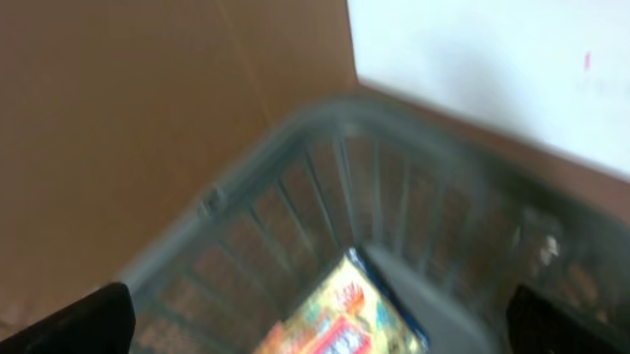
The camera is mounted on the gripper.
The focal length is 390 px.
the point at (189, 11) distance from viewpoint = 397mm
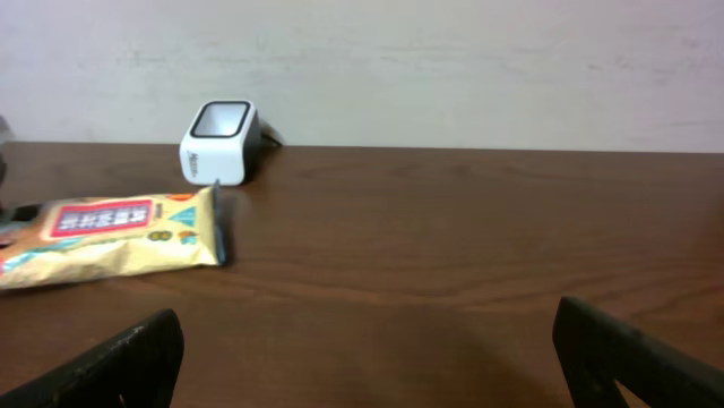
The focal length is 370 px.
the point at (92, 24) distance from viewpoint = 540mm
